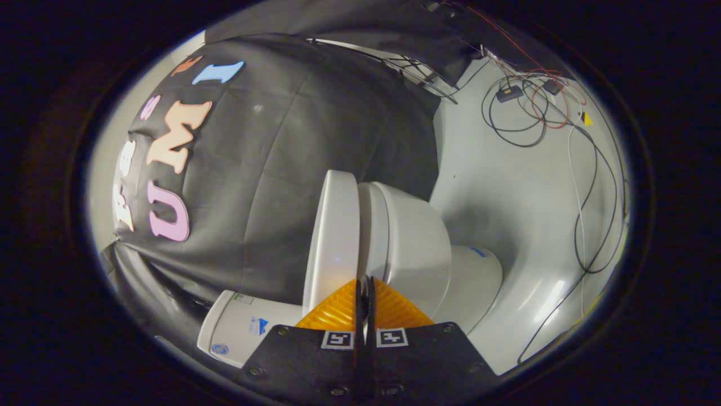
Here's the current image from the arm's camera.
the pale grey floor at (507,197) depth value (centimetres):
42.4
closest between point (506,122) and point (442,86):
point (506,122)
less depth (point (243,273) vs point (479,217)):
point (479,217)
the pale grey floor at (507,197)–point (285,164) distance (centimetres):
74.8
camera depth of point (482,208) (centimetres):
50.6
